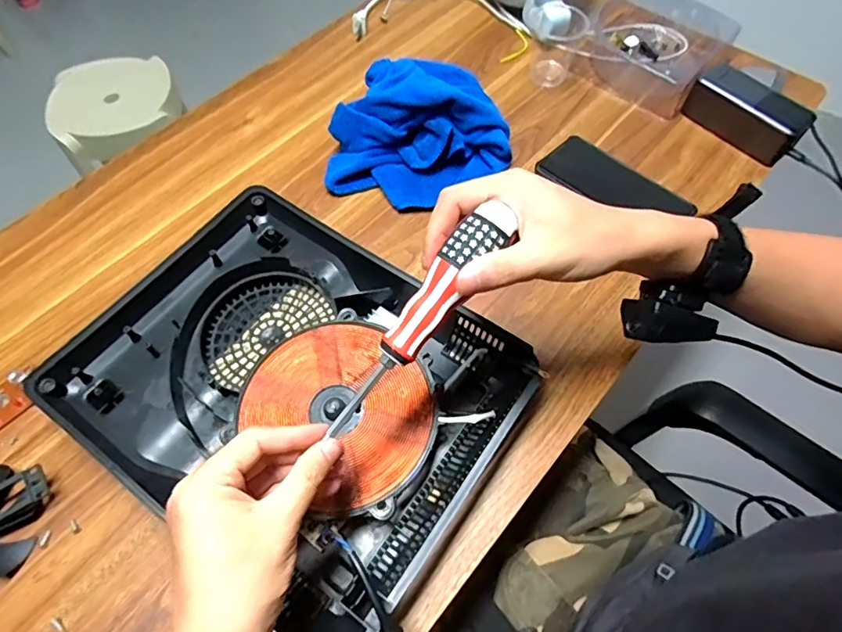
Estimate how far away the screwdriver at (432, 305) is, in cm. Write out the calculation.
Opposite edges: (515, 214), (324, 438)
True size across the line of sight ≈ 18.1 cm
Size in the image = √((515 - 324)² + (438 - 214)²) = 294 px
Focal length ≈ 510 px
Depth = focal length × true size / size in the image = 510 × 18.1 / 294 = 31.4 cm
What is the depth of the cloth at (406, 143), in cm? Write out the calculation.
Opposite edges: (328, 132), (509, 132)
True size across the line of sight ≈ 20.4 cm
Size in the image = 509 - 328 = 181 px
Depth = focal length × true size / size in the image = 510 × 20.4 / 181 = 57.5 cm
